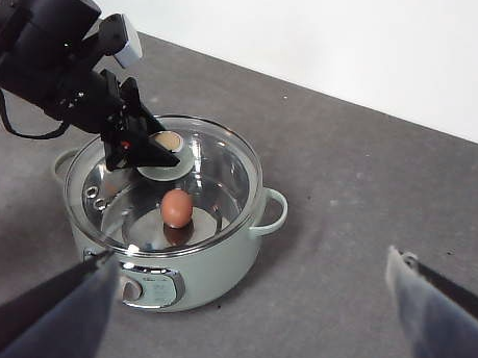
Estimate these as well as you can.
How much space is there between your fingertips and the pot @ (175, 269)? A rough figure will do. Measured at the fingertips, my distance to the pot @ (175, 269) is 40 cm.
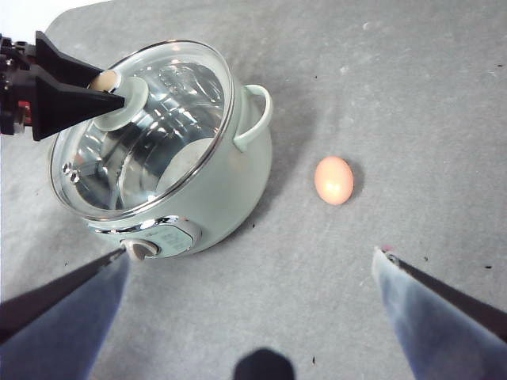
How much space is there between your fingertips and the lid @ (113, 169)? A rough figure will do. Measured at the fingertips, my distance to the lid @ (113, 169) is 39 cm.
